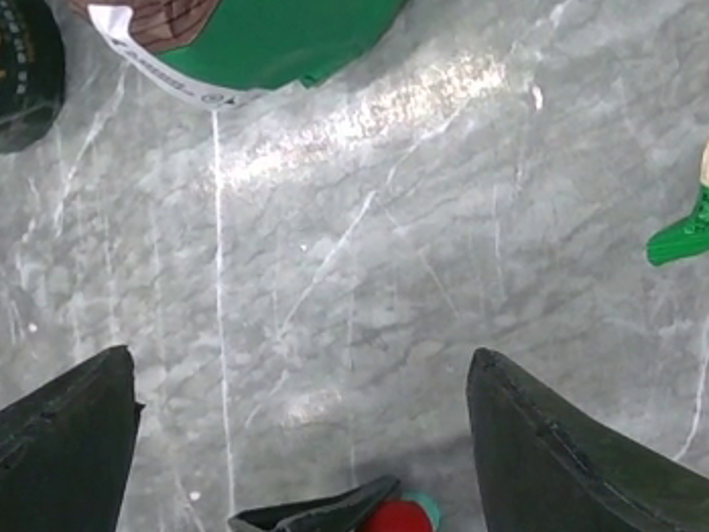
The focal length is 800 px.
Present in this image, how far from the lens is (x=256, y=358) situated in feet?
1.355

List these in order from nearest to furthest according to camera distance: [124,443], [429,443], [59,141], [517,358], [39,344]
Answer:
[124,443], [517,358], [429,443], [59,141], [39,344]

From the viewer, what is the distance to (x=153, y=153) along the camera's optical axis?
0.410m

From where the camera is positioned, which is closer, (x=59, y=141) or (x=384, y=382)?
(x=384, y=382)

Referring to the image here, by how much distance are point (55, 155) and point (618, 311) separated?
30.6cm

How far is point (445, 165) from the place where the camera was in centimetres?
34.4

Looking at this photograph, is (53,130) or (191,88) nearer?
(191,88)

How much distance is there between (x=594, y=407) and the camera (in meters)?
0.343

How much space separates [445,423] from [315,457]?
77mm

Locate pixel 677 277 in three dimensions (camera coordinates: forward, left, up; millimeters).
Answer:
(316, -126, -4)

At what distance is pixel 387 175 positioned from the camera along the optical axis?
357 mm

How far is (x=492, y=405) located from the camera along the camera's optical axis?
0.418ft

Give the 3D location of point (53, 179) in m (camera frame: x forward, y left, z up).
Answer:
(0.444, 0.170, 0.049)

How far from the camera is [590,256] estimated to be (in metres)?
0.328

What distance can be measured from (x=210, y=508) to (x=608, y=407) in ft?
0.771

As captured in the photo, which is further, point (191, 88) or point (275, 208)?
point (275, 208)

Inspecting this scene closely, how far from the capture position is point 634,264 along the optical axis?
12.65 inches

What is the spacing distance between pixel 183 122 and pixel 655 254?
9.23 inches

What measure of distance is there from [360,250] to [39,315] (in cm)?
22.2

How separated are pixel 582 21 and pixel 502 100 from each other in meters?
0.042

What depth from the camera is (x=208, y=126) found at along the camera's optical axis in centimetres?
39.1

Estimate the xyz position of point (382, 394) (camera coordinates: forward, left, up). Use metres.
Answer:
(0.386, -0.013, -0.062)

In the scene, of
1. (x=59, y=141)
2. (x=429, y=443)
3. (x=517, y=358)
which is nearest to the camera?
(x=517, y=358)
